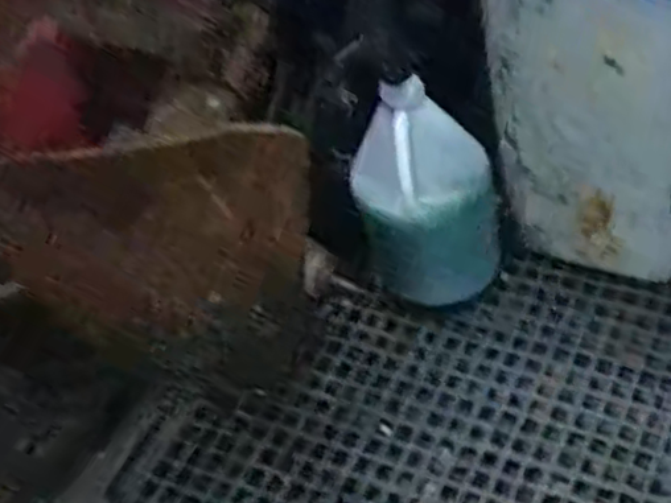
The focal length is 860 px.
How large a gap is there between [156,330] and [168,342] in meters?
0.022

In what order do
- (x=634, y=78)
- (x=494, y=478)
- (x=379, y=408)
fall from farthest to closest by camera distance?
1. (x=379, y=408)
2. (x=494, y=478)
3. (x=634, y=78)

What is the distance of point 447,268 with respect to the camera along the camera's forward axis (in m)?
1.038

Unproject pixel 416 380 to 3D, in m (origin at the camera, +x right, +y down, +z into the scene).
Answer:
(0.095, 0.147, 0.975)

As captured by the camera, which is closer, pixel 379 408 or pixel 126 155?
pixel 126 155

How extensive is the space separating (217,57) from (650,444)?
0.577 meters

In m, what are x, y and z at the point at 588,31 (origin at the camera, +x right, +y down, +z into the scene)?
(0.222, -0.192, 0.746)

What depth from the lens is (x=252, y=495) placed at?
0.918 metres

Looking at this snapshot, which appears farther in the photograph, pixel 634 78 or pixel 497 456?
pixel 497 456

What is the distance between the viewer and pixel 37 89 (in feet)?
3.302

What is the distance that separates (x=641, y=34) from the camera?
717 millimetres

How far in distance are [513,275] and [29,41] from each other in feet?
1.815

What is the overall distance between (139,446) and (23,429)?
0.418 feet

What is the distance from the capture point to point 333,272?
1.074 m

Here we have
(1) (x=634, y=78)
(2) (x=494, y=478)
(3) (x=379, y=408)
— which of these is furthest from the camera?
(3) (x=379, y=408)

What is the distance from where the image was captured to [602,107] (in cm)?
78.2

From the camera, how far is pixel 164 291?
887mm

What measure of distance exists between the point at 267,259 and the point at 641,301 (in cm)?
43.0

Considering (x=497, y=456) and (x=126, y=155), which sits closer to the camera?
(x=126, y=155)

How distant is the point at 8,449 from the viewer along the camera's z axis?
2.794 feet

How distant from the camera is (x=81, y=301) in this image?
825 mm

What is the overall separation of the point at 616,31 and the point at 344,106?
1.175ft

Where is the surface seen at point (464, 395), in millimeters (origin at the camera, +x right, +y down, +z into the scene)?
(145, 161, 946)
